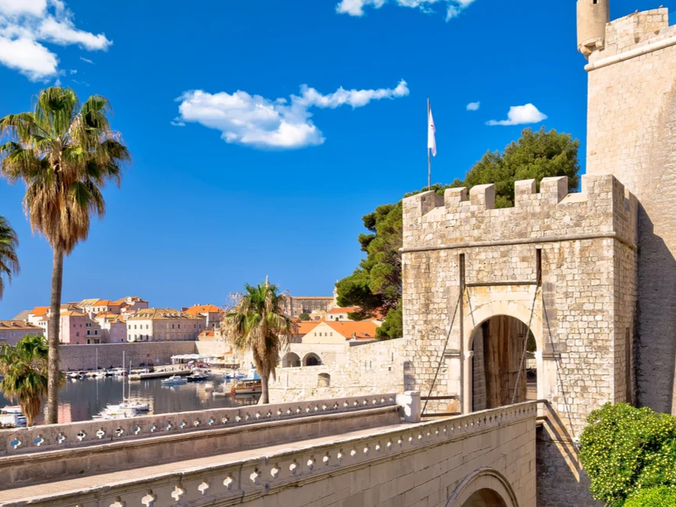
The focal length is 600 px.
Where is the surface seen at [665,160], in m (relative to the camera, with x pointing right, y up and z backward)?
(9.36, 2.65, -16.48)

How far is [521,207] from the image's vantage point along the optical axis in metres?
15.8

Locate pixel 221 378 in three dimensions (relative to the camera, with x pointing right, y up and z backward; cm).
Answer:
(-1439, -1630, -7829)

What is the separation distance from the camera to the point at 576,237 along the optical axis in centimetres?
1490

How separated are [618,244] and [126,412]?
36.8 meters

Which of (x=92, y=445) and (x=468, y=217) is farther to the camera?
(x=468, y=217)

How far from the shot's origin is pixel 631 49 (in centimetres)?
1766

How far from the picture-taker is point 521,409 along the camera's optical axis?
1389cm

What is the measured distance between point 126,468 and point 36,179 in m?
8.55

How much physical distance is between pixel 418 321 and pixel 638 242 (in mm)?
6869

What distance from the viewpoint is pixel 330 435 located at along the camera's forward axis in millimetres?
11661

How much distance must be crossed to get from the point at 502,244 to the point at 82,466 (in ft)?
38.2

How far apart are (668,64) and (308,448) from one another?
51.9 ft

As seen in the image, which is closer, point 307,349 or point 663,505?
point 663,505

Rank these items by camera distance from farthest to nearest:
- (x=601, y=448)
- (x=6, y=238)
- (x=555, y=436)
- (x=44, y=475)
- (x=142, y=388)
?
(x=142, y=388) → (x=6, y=238) → (x=555, y=436) → (x=601, y=448) → (x=44, y=475)

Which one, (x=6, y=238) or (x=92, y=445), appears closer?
(x=92, y=445)

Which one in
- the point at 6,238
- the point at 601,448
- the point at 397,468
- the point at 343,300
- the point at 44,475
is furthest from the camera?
the point at 343,300

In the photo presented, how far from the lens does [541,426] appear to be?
1485 centimetres

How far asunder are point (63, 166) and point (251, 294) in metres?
8.77

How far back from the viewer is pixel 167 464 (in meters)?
8.12

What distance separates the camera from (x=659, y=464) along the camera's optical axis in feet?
33.9

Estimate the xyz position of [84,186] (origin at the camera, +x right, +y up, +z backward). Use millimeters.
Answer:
(-5459, 1354, -14522)

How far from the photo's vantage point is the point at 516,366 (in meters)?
21.0
